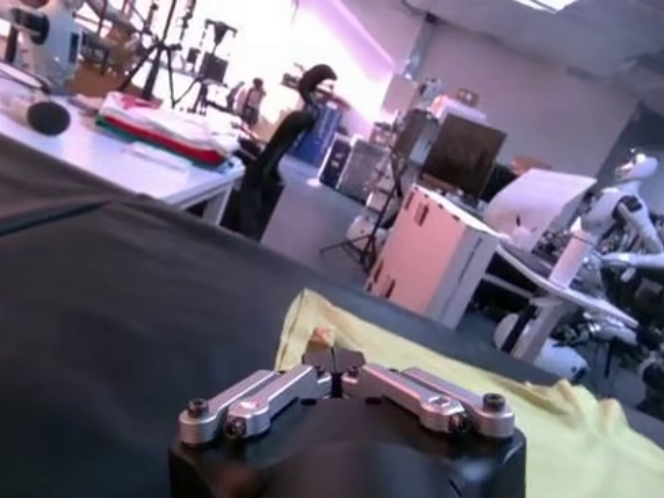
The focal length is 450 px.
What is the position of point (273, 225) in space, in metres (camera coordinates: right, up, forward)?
(-0.476, 0.186, 3.608)

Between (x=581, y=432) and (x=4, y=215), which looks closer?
(x=4, y=215)

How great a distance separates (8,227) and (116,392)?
0.776 feet

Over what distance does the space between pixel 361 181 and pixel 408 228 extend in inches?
189.57

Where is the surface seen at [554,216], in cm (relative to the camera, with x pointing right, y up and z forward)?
(113.3, 16.5, 231.3)

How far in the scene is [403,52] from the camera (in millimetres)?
7100

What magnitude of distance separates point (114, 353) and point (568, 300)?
1500mm

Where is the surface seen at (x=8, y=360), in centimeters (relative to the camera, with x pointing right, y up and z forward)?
(-20.7, -7.1, 27.5)

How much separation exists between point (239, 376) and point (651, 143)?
27.180ft

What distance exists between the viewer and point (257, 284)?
21.15 inches

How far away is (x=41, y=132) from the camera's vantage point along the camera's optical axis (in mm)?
726

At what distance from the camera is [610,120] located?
7.25 metres

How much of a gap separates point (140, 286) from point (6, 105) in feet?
1.96

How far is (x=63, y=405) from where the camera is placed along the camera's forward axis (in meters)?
0.26

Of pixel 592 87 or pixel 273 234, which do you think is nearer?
pixel 273 234

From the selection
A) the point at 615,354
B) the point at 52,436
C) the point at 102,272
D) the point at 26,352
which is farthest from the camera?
the point at 615,354

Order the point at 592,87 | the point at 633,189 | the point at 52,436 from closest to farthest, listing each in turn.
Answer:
the point at 52,436, the point at 633,189, the point at 592,87

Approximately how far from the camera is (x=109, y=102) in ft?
3.00

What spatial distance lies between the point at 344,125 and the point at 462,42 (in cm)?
221.7

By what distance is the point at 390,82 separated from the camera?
285.84 inches

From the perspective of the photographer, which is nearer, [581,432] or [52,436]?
[52,436]

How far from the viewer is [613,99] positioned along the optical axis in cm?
714.4

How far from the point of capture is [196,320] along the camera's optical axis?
41.0 cm
